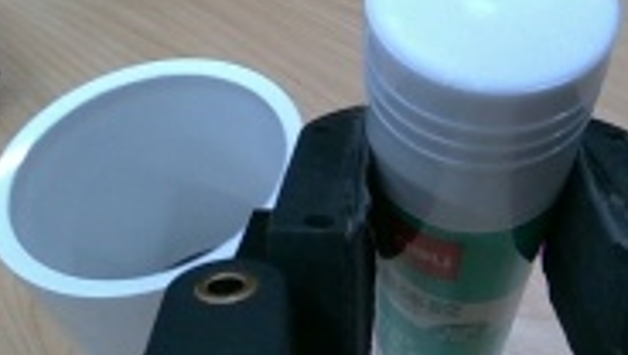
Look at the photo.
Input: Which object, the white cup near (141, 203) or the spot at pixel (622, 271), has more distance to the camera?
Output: the white cup near (141, 203)
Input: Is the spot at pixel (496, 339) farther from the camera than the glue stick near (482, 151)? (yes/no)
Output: yes
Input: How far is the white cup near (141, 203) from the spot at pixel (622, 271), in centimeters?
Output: 20.5 cm
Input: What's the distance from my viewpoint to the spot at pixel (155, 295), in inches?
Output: 7.1 in
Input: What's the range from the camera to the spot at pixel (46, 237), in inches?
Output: 8.7 in
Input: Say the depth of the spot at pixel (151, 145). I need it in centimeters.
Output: 24.9 cm
